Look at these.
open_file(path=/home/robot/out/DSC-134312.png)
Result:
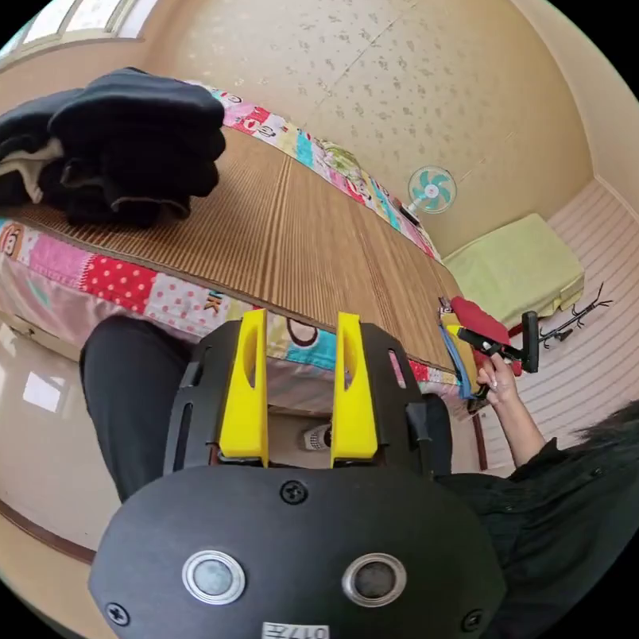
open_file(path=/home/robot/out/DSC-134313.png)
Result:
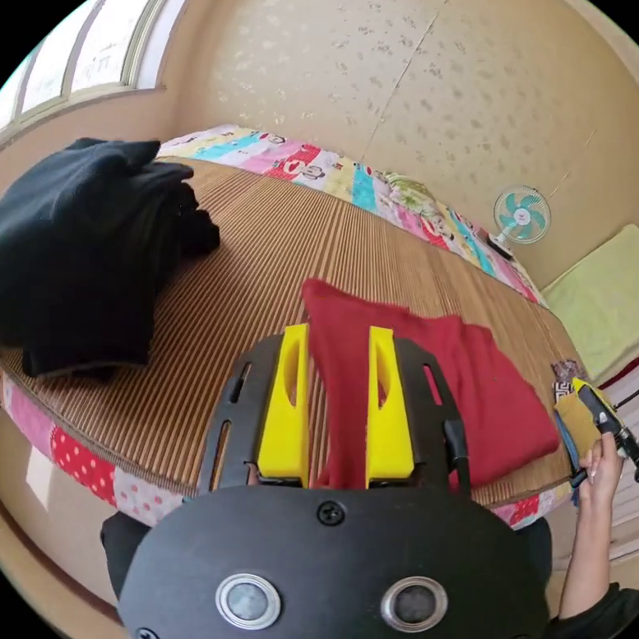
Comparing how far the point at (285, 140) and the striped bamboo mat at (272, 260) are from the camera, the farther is the point at (285, 140).
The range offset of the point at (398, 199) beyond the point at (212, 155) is 12 inches.
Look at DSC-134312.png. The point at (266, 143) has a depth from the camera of 32 inches.
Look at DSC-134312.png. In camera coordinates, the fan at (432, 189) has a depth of 57 inches.
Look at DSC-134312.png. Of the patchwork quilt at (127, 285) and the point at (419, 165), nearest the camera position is the patchwork quilt at (127, 285).
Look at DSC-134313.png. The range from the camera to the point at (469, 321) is 21 inches.
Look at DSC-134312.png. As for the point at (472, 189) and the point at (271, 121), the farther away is the point at (472, 189).
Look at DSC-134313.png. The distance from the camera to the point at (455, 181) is 49 inches.
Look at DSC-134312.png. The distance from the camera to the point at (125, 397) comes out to 8 inches.
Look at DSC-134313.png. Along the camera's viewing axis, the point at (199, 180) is 24 inches out.
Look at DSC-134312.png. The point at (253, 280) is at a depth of 15 inches.
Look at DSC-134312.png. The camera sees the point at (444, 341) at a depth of 33 inches.
